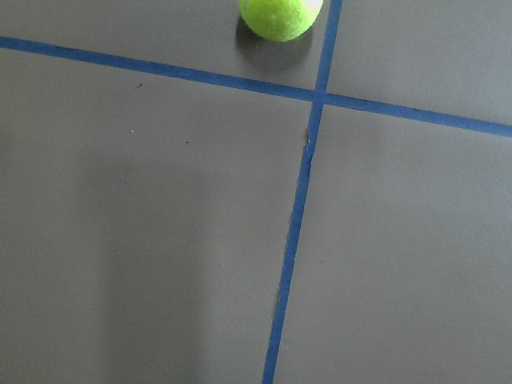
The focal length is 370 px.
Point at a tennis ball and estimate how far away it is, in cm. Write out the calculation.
Position in the image: (280, 20)
Opposite edges: (245, 20), (314, 20)
Span in pixels = 314 − 245 = 69 px
Real span ≈ 5.3 cm
Depth = focal length × real span / span in pixels = 370 × 5.3 / 69 = 28.4 cm
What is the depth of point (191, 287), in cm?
33.9
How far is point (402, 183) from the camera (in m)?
0.335
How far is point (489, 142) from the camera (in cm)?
33.3
